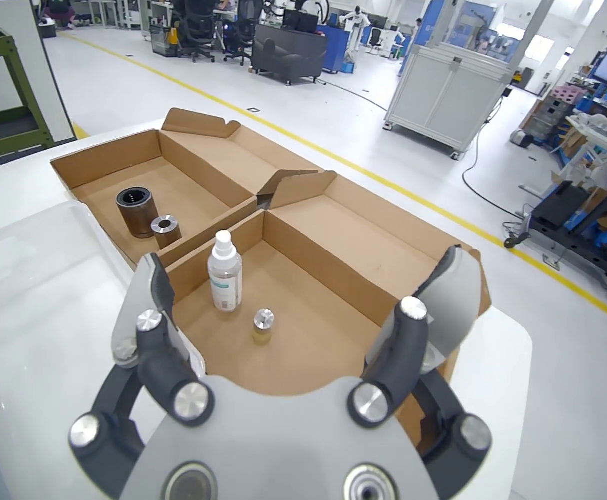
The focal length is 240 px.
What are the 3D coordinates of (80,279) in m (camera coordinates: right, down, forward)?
(-0.325, 0.043, 0.322)

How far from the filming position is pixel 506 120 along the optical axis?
12.014 ft

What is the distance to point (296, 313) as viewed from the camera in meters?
0.35

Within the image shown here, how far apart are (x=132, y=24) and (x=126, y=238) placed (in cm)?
578.3

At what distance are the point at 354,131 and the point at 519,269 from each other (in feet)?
5.86

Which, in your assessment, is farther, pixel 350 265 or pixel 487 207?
pixel 487 207

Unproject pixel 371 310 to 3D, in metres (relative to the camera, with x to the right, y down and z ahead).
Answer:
(0.099, 0.089, 0.359)

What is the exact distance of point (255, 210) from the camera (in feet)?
1.36

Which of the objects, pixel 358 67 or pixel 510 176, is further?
pixel 358 67

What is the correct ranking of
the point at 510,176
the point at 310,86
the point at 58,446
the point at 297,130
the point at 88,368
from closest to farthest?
the point at 58,446, the point at 88,368, the point at 297,130, the point at 510,176, the point at 310,86

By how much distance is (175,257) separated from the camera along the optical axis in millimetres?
321

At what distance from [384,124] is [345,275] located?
270.5 centimetres

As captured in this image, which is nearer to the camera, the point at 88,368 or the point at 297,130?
the point at 88,368

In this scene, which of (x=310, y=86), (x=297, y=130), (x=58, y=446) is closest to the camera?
(x=58, y=446)

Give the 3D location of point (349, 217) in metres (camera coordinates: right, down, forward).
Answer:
(0.089, -0.065, 0.479)

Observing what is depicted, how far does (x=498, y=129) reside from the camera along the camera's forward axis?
130.06 inches

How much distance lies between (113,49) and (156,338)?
488.7cm

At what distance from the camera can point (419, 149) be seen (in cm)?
231.4

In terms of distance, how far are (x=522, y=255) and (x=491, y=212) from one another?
0.43m

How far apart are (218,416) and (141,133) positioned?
0.60m

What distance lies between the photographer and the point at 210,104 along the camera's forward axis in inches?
85.39

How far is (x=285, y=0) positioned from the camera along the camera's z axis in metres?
2.85

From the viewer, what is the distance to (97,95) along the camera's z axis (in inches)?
75.60
